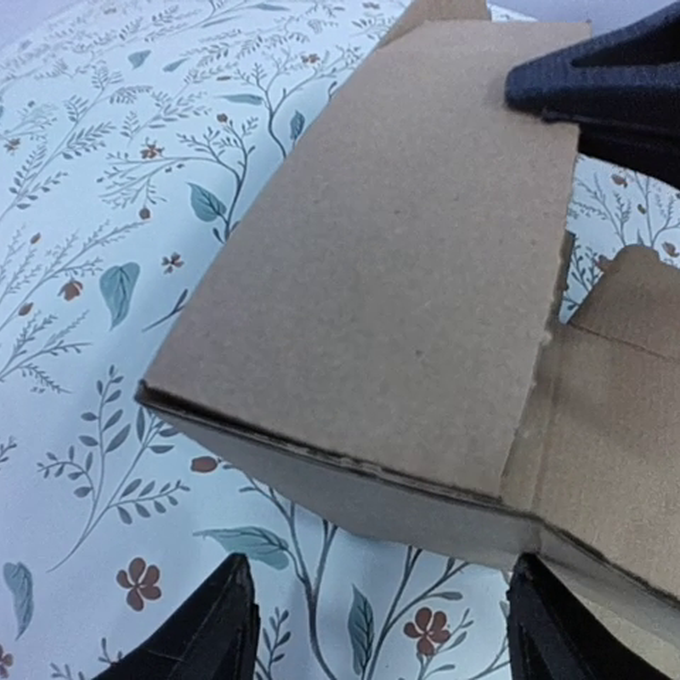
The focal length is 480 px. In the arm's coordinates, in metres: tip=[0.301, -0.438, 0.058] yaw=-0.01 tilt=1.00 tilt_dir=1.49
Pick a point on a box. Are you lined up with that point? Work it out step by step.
Box: pixel (371, 353)
Going straight down, the gripper lands at: (362, 589)
Gap right in the picture ≈ -0.007 m
Gap up in the picture ≈ 0.027 m
Picture right, in the arm's axes = (cos(yaw), sin(yaw)) = (cos(-0.01), sin(-0.01)) = (1.000, -0.010)
Picture up, in the arm's axes = (-sin(yaw), cos(yaw)) = (0.010, 1.000)
Move = gap right × picture right + gap up × picture up = -0.007 × (1.000, -0.010) + 0.027 × (0.010, 1.000) = (-0.007, 0.027) m
Target = tip + move = (0.301, -0.438) + (-0.007, 0.027) = (0.294, -0.411) m
Distance to move = √((-0.007)² + 0.027²) = 0.028 m
Lined up (within 0.02 m)? 0.028 ≥ 0.02, so no
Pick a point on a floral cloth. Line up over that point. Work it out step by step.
Floral cloth: pixel (104, 155)
Going straight down, the gripper lands at: (362, 589)
Gap right in the picture ≈ -0.154 m
Gap up in the picture ≈ 0.205 m
Picture right, in the arm's axes = (cos(yaw), sin(yaw)) = (cos(-0.01), sin(-0.01)) = (1.000, -0.010)
Picture up, in the arm's axes = (-sin(yaw), cos(yaw)) = (0.010, 1.000)
Move = gap right × picture right + gap up × picture up = -0.154 × (1.000, -0.010) + 0.205 × (0.010, 1.000) = (-0.152, 0.207) m
Target = tip + move = (0.301, -0.438) + (-0.152, 0.207) = (0.149, -0.231) m
Distance to move = √((-0.152)² + 0.207²) = 0.257 m
Lined up before moving (within 0.02 m)? 0.257 ≥ 0.02, so no
